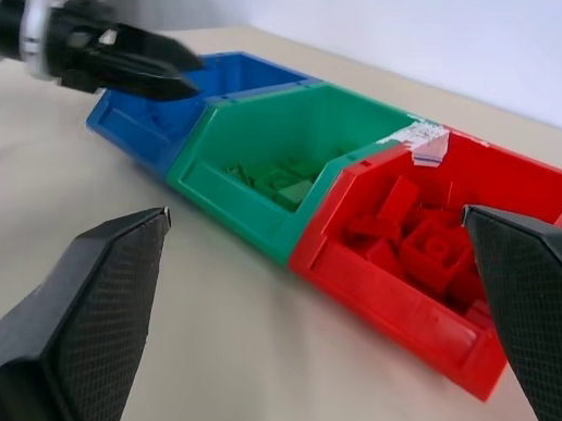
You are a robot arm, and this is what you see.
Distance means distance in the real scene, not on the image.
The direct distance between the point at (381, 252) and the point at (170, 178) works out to 0.159 meters.
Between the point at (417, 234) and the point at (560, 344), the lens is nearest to the point at (560, 344).
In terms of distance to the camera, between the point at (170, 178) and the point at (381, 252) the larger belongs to the point at (170, 178).
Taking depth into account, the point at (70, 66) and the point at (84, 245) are 0.256 meters apart.
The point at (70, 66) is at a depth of 0.286 meters.
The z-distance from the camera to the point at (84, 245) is 0.076 meters.
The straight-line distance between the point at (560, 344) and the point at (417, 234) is 0.201 meters.
